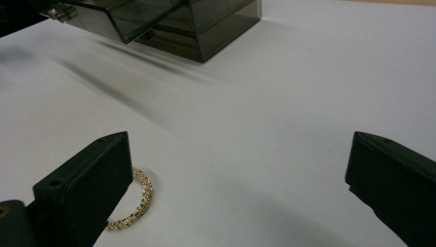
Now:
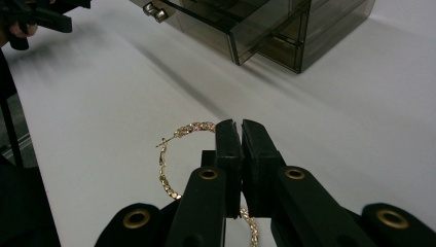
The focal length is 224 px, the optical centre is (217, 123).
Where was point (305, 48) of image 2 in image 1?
[200, 37]
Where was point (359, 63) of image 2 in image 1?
[252, 50]
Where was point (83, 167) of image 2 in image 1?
out of view
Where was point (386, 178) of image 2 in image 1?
[266, 127]
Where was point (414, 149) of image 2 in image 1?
[289, 103]
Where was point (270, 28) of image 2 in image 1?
[154, 14]
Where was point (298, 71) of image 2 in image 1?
[201, 61]
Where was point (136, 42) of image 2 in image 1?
[59, 58]
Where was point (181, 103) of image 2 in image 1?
[95, 100]
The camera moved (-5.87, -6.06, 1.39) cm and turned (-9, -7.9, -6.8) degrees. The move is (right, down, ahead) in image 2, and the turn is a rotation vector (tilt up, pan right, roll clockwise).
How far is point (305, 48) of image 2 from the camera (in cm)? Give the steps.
In image 1: (200, 37)
Lens distortion: small
Corrected for the turn = (200, 37) rotated by (9, 7.9, 6.8) degrees = (244, -6)
Parallax in x = 244 − 305 = -61 px
Pixels from centre = 244 − 217 = 27 px
Depth = (focal length × move right − pixels from centre × move ahead) ÷ parallax = (224 × (-5.87) − 27 × 1.39) ÷ (-61) = (-1314.88 − 37.53) ÷ (-61) = -1352.41 ÷ (-61) = 22.2 cm
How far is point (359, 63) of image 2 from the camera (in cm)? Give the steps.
In image 1: (252, 50)
Lens distortion: small
Corrected for the turn = (252, 50) rotated by (9, 7.9, 6.8) degrees = (300, 12)
Parallax in x = 300 − 359 = -59 px
Pixels from centre = 300 − 217 = 83 px
Depth = (focal length × move right − pixels from centre × move ahead) ÷ parallax = (224 × (-5.87) − 83 × 1.39) ÷ (-59) = (-1314.88 − 115.37) ÷ (-59) = -1430.25 ÷ (-59) = 24.2 cm
